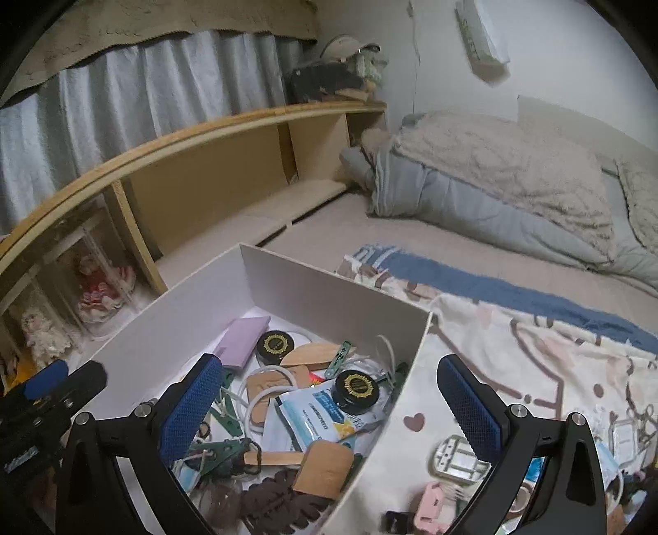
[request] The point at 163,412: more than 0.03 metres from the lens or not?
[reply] Yes.
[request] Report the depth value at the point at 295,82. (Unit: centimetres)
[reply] Approximately 77.5 centimetres.
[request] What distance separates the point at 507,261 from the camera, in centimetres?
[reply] Approximately 46.1 centimetres.
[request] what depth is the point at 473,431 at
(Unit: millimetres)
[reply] Approximately 69 millimetres.
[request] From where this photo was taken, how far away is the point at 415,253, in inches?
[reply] Approximately 20.1 inches.
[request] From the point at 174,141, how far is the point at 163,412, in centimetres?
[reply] Approximately 43.9 centimetres.
